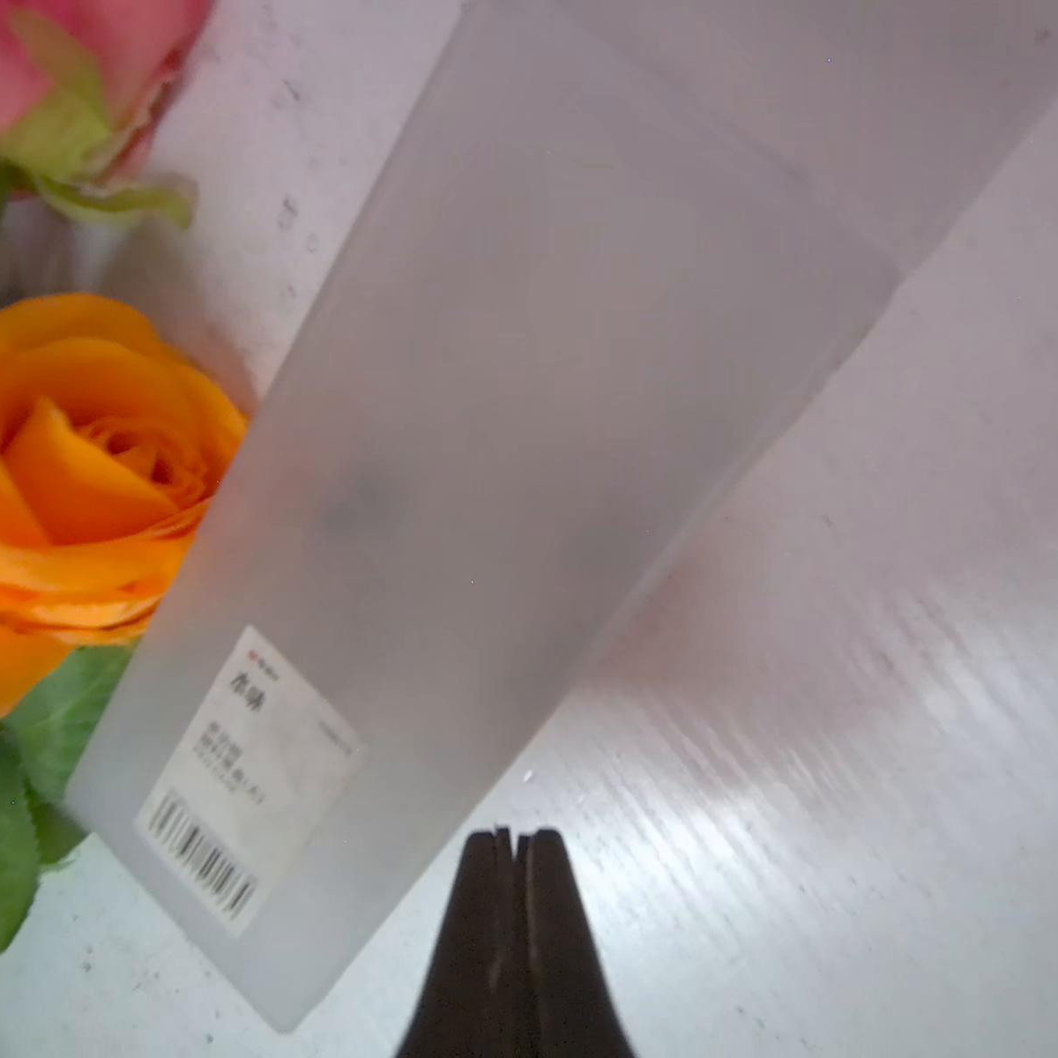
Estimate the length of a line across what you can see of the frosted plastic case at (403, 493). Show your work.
Physical size ≈ 17.1 cm
Edge pixels: (113, 848), (709, 121)
Size in the image = √((709 - 113)² + (848 - 121)²) = 940 px
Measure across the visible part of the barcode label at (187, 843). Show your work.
Physical size ≈ 2.6 cm
Edge pixels: (156, 809), (246, 906)
Size in the image = √((246 - 156)² + (906 - 809)²) = 132 px
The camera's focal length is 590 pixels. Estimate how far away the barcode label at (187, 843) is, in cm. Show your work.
Distance from the camera = focal length × physical size / size in the image = 590 × 2.6 / 132 = 11.6 cm
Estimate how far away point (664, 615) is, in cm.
11.8
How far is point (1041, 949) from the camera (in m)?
0.11
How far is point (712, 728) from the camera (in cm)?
11.8
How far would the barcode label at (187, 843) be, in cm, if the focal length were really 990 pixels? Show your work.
Distance from the camera = focal length × physical size / size in the image = 990 × 2.6 / 132 = 19.5 cm
